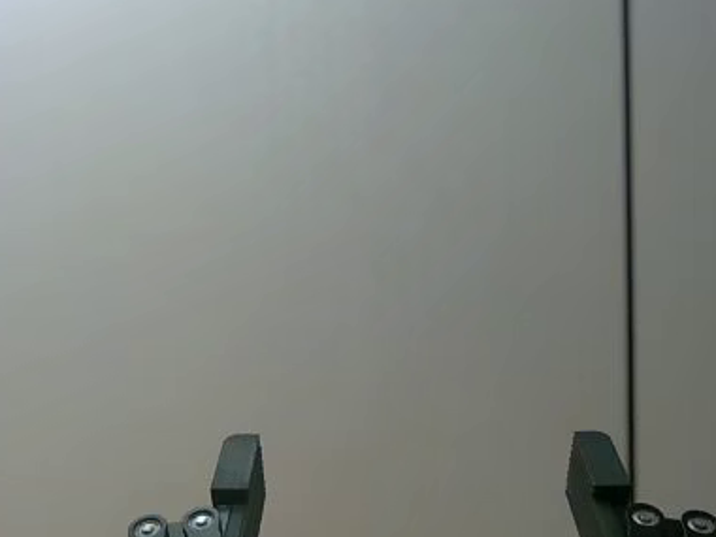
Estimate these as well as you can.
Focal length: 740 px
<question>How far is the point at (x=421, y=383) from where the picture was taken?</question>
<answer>about 15.9 in</answer>
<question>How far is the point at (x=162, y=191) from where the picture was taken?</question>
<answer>about 17.2 in</answer>
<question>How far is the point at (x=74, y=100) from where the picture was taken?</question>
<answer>about 17.8 in</answer>
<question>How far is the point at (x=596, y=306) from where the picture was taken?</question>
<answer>about 15.4 in</answer>
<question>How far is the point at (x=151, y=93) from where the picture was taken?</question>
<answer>about 17.5 in</answer>
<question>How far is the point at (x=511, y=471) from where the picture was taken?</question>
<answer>about 15.4 in</answer>
